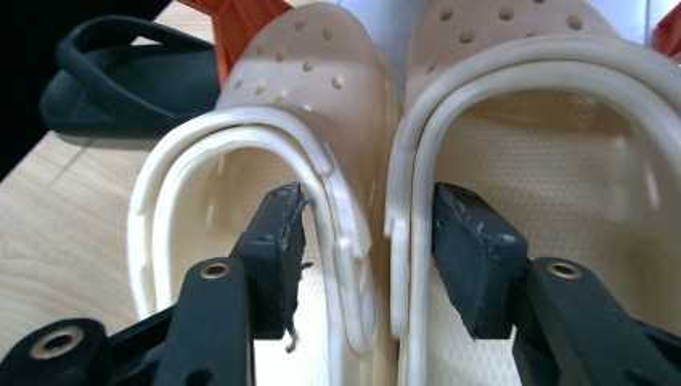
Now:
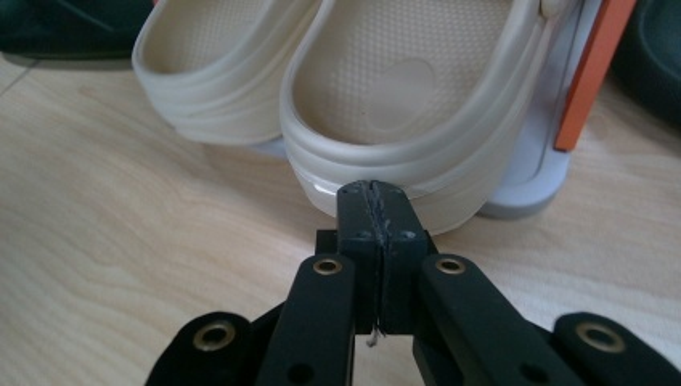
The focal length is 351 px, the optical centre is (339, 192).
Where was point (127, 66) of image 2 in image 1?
hidden
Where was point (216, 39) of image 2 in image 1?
hidden
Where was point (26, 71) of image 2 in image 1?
[82, 150]
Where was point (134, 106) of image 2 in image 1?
hidden
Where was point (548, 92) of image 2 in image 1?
hidden
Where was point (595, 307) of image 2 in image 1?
out of view
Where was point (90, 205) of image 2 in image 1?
hidden
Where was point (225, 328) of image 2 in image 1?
on the gripper
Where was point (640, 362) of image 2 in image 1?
on the gripper
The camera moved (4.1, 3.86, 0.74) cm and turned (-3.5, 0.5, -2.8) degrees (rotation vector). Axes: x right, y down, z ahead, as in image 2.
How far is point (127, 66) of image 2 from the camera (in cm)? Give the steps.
In image 1: hidden, so can't triangulate
Depth ~ 27.7 cm
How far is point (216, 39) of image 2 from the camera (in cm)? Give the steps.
In image 1: hidden, so can't triangulate
Depth ~ 17.9 cm
